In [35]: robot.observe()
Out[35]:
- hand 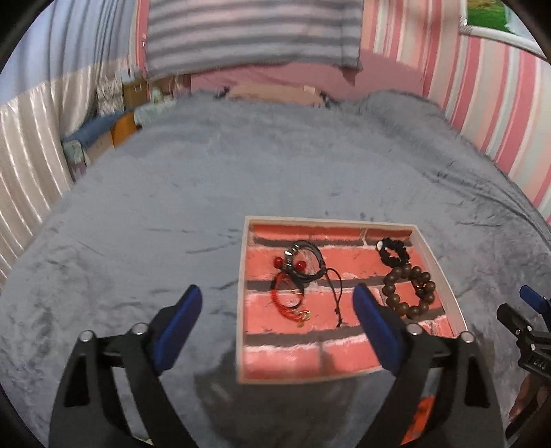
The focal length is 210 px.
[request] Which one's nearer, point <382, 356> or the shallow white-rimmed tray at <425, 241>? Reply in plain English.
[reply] Going with point <382, 356>.
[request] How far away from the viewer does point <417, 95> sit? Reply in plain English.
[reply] 48.3 inches, roughly.
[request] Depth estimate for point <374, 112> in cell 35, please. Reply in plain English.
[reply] 45.4 inches from the camera.
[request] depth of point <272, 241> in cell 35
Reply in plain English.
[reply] 13.8 inches.
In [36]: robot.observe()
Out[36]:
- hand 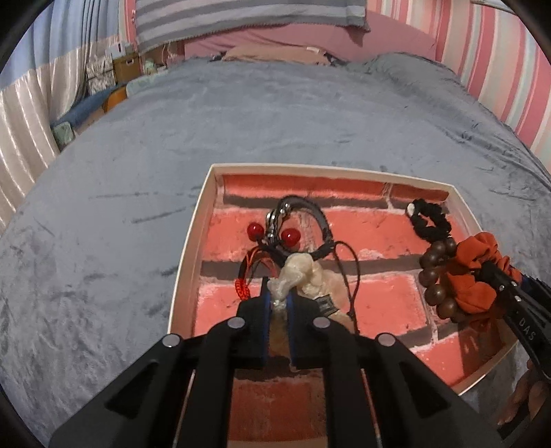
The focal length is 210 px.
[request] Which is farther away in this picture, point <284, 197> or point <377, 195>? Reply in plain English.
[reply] Point <377, 195> sits farther back.
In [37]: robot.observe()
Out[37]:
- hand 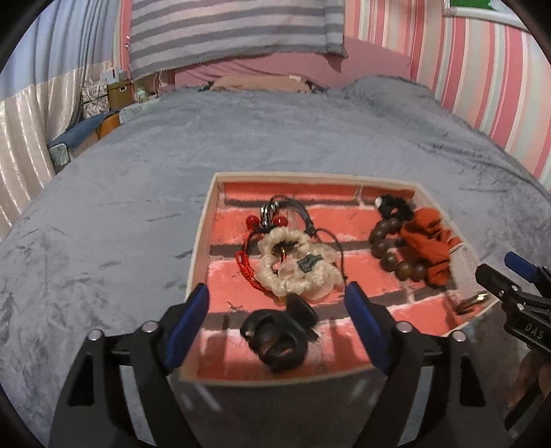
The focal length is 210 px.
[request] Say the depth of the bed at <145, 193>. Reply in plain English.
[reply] Roughly 11.4 inches.
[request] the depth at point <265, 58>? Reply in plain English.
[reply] It's roughly 48.9 inches from the lens.
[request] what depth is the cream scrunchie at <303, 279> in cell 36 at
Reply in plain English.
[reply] 4.6 inches from the camera.
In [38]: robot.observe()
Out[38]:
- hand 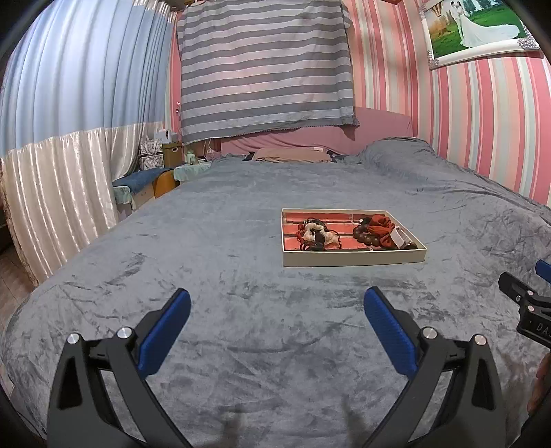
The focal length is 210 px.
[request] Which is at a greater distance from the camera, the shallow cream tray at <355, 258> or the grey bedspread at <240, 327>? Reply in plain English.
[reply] It's the shallow cream tray.
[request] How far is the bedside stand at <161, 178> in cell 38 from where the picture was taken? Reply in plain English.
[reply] Its depth is about 71.9 inches.
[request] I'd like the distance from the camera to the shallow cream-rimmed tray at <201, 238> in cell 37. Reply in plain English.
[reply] Approximately 7.6 inches.
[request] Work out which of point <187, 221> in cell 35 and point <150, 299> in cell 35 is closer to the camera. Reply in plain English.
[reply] Point <150, 299> in cell 35 is nearer.
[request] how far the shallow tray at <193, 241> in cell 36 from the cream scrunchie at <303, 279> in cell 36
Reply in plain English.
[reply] It's about 3.7 inches.
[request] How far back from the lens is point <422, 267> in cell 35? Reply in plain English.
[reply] 12.8 inches from the camera.
